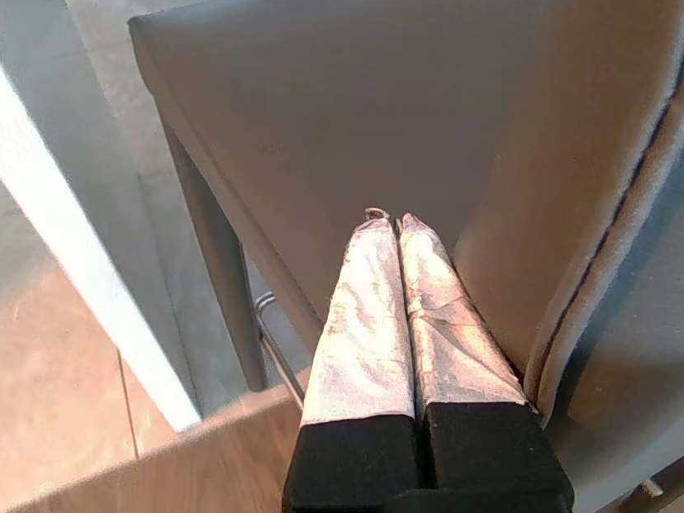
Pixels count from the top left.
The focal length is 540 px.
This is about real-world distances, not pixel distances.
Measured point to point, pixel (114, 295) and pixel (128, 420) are 13.2 in apart.
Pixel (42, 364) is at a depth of 34.9 in.
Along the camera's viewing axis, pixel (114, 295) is 22.5 in out.
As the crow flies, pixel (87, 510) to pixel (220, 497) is 7.2 in.
